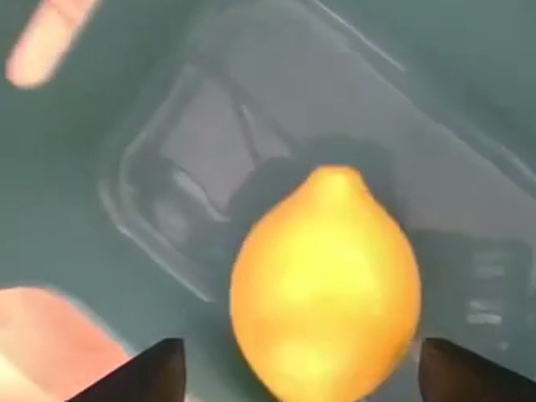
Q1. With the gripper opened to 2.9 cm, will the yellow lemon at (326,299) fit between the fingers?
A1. Nope.

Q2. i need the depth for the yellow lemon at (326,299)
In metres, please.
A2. Approximately 0.117 m.

